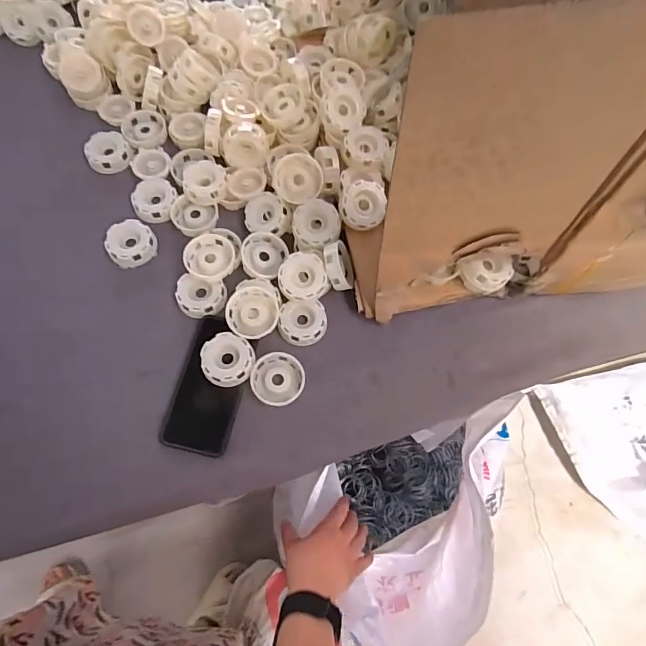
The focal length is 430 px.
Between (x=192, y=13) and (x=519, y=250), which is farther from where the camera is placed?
(x=192, y=13)

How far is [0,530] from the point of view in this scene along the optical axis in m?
0.46

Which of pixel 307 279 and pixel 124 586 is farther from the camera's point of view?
pixel 124 586

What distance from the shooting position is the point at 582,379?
3.477 feet

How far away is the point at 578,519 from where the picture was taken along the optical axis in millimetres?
991

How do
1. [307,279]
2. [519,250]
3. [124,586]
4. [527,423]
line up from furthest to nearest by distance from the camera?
[527,423], [124,586], [307,279], [519,250]

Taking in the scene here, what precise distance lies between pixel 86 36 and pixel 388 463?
799mm

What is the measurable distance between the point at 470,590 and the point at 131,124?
0.76 m

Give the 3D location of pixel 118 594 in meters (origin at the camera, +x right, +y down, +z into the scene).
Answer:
(-0.451, 0.597, 0.946)

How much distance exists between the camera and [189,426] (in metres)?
0.48

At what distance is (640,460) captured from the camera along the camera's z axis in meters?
0.95

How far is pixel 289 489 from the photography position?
2.136 ft

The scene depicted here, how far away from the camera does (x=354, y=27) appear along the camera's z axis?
22.98 inches

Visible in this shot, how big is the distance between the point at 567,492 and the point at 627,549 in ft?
0.50

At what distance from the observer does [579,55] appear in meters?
0.26

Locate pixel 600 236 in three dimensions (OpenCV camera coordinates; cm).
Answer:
(28.0, -8.7, 43.4)

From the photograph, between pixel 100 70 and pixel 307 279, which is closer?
pixel 307 279

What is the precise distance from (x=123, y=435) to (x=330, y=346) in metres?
0.27

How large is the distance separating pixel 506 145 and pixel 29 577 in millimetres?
1256

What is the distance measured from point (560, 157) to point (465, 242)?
116 mm

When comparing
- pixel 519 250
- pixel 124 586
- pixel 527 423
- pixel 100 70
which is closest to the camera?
pixel 519 250

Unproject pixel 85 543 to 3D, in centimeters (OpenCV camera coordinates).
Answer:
(-54.1, 50.2, 97.9)

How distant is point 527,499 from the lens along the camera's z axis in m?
1.01
